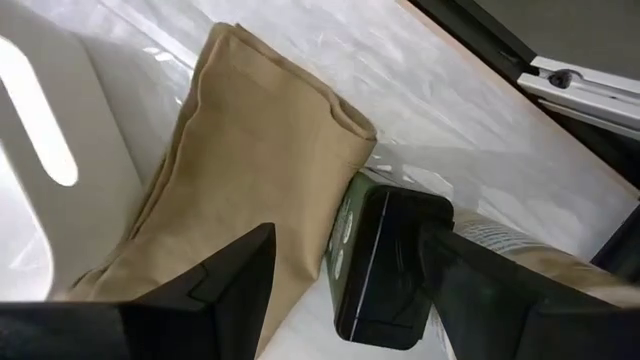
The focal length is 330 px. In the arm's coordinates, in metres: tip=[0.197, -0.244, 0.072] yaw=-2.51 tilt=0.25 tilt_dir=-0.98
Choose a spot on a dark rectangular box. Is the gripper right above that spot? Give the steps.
Dark rectangular box: at (385, 262)
Where the gripper would land: (349, 231)
Offset right in the picture ≈ 0.012 m
Offset up in the picture ≈ -0.010 m
Picture right, in the arm's axes = (cos(yaw), sin(yaw)) = (cos(-2.51), sin(-2.51)) = (-0.807, -0.590)
Picture up, in the arm's axes = (-sin(yaw), cos(yaw)) = (0.590, -0.807)
Move = offset right · picture right + offset up · picture up = 0.012 · (-0.807, -0.590) + (-0.010) · (0.590, -0.807) = (-0.016, 0.001) m
Goal = tip + move = (0.197, -0.244) + (-0.016, 0.001) = (0.181, -0.243) m
Length of the move = √((-0.016)² + 0.001²) = 0.016 m
Lined up (within 0.02 m)? 0.016 < 0.02, so yes
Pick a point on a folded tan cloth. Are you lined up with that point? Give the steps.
Folded tan cloth: at (250, 171)
Where the gripper would land: (349, 231)
Offset right in the picture ≈ -0.049 m
Offset up in the picture ≈ 0.019 m
Picture right, in the arm's axes = (cos(yaw), sin(yaw)) = (cos(-2.51), sin(-2.51)) = (-0.807, -0.590)
Picture up, in the arm's axes = (-sin(yaw), cos(yaw)) = (0.590, -0.807)
Move = offset right · picture right + offset up · picture up = -0.049 · (-0.807, -0.590) + 0.019 · (0.590, -0.807) = (0.051, 0.014) m
Goal = tip + move = (0.197, -0.244) + (0.051, 0.014) = (0.248, -0.230) m
Length of the move = √(0.051² + 0.014²) = 0.053 m
Lined up (within 0.02 m)? 0.053 ≥ 0.02, so no
